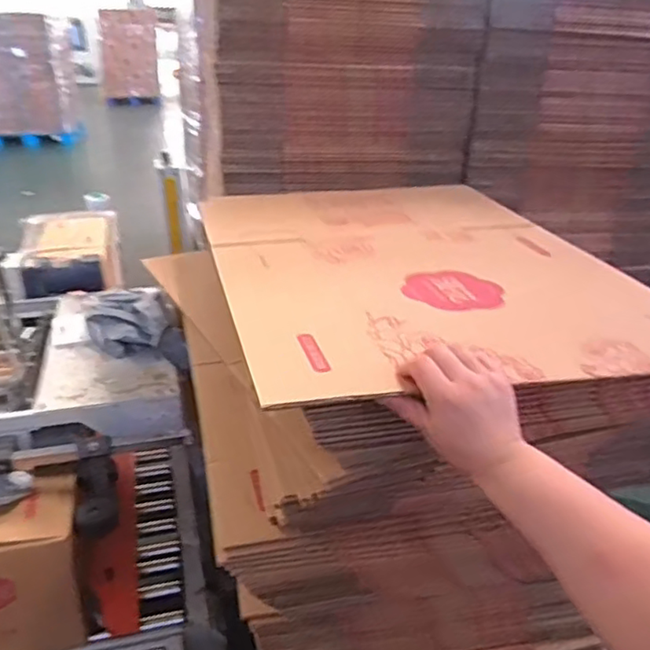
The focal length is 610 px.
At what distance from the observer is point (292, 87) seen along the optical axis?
1.25m

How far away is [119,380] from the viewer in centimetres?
121.4

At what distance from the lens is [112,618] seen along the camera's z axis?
1167mm

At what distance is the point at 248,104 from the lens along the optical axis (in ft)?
4.05

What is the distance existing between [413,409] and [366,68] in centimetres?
94.9

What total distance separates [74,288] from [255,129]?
2.392ft

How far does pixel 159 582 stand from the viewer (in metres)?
1.30

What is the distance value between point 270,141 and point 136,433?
65.2 cm

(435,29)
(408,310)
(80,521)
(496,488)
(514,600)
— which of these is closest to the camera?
(496,488)

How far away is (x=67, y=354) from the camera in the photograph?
51.00 inches

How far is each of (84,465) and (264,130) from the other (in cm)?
75.8

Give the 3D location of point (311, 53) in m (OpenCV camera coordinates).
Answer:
(-0.028, -0.539, 1.238)

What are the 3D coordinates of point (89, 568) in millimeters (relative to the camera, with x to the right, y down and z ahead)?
(-451, 465, 1143)

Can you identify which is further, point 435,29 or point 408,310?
point 435,29

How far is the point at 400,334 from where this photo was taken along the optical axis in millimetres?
646

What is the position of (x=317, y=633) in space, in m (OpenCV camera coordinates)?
(-0.010, 0.429, 0.841)

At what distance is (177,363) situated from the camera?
4.125ft

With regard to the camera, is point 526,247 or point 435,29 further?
point 435,29

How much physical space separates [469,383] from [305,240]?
1.595ft

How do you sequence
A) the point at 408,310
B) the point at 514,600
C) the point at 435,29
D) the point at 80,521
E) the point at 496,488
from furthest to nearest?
the point at 435,29 > the point at 80,521 > the point at 514,600 > the point at 408,310 > the point at 496,488

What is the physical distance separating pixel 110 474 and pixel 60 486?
9.2 cm

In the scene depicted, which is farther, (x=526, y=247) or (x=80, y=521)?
(x=80, y=521)

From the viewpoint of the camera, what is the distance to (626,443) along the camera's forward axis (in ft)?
2.54
